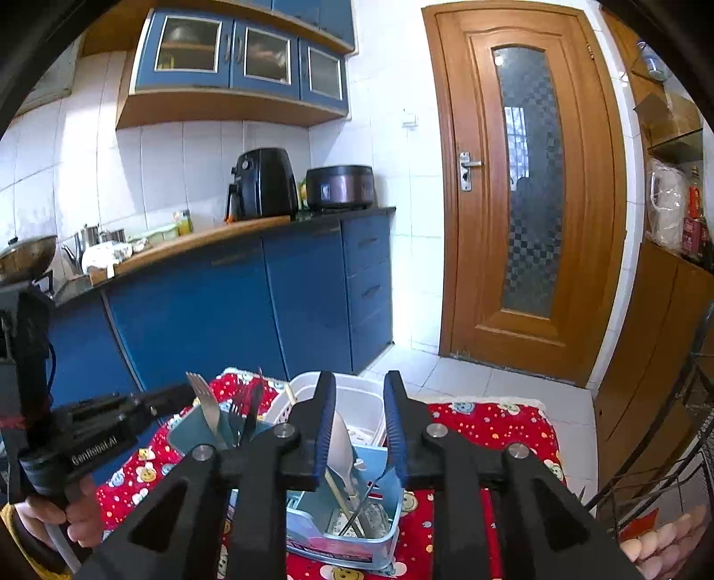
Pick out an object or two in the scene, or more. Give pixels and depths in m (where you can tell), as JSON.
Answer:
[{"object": "spatula", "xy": [341, 441], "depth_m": 0.172}, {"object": "blue caddy", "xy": [344, 531]}]

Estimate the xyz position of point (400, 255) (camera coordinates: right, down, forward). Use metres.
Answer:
(0.220, -0.281, 1.379)

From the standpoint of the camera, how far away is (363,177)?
1.09 m

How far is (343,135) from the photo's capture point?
1266 millimetres

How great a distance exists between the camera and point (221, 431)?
0.21m

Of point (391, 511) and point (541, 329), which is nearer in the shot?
point (391, 511)

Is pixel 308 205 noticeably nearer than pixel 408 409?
No

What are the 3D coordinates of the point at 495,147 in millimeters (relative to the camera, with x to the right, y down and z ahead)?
(586, -696, 908)

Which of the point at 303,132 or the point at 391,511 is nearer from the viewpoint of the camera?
the point at 391,511

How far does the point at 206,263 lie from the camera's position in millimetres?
595

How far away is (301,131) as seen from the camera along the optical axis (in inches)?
51.81

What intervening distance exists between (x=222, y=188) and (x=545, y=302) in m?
1.55

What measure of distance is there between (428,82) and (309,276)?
1.07m

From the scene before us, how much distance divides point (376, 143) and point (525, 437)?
1.36 metres

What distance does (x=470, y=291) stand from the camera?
4.055ft

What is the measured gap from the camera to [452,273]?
4.093ft

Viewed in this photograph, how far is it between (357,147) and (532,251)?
39.54 inches

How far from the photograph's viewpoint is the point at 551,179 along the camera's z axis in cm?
82.9
